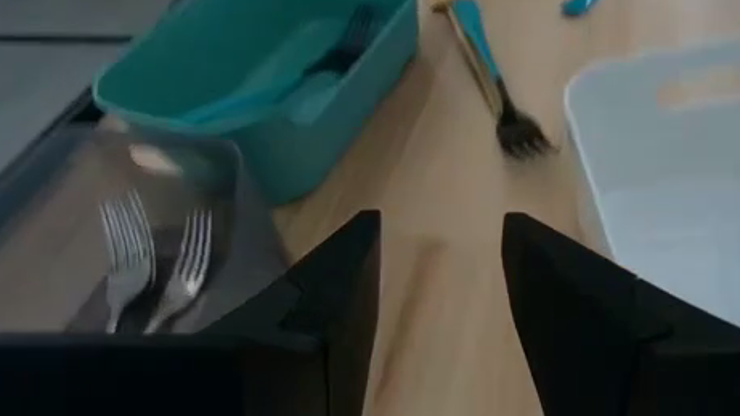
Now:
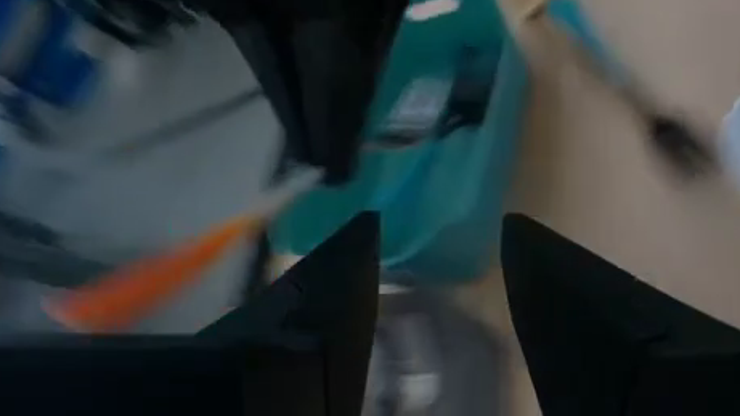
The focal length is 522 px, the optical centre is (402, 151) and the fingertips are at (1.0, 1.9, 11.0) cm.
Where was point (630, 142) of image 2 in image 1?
[484, 132]
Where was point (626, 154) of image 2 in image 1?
[478, 143]
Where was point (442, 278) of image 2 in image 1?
[260, 184]
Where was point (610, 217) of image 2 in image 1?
[443, 185]
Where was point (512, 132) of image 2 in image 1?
[381, 84]
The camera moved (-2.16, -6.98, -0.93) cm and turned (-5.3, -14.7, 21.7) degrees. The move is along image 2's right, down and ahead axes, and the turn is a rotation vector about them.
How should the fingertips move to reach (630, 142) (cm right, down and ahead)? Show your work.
Same point in image 1: (484, 132)
Lens distortion: small
With the camera's turn undone = (484, 132) rotated by (5.3, 14.7, -21.7) degrees = (605, 23)
Parallax in y = 23 − 142 = -119 px
Pixels from centre = 23 − 151 = -128 px
Depth = (focal length × move down − pixels from centre × move ahead) / parallax = (522 × (-6.98) − (-128) × (-0.93)) / (-119) = (-3643.56 − 119.04) / (-119) = -3762.6 / (-119) = 31.6 cm
Right of the camera = (x − centre x) × depth / focal length = (630 − 402) × 31.6 / 522 = 13.8 cm
Down from the camera = (y − centre y) × depth / focal length = (142 − 151) × 31.6 / 522 = -0.5 cm
From the fingertips = (right, down, depth) − fingertips = (13.8, -0.5, 31.6) − (1.0, 1.9, 11.0) = (12.8, -2.4, 20.6) cm
Between the fingers? no
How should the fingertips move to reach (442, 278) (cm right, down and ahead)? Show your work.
Same point in image 1: (260, 184)
Lens distortion: small
With the camera's turn undone = (260, 184) rotated by (5.3, 14.7, -21.7) degrees = (407, 160)
Parallax in y = 160 − 278 = -118 px
Pixels from centre = 160 − 151 = 9 px
Depth = (focal length × move down − pixels from centre × move ahead) / parallax = (522 × (-6.98) − 9 × (-0.93)) / (-118) = (-3643.56 − (-8.37)) / (-118) = -3635.19 / (-118) = 30.8 cm
Right of the camera = (x − centre x) × depth / focal length = (442 − 402) × 30.8 / 522 = 2.4 cm
Down from the camera = (y − centre y) × depth / focal length = (278 − 151) × 30.8 / 522 = 7.5 cm
From the fingertips = (right, down, depth) − fingertips = (2.4, 7.5, 30.8) − (1.0, 1.9, 11.0) = (1.4, 5.6, 19.8) cm
Between the fingers? no
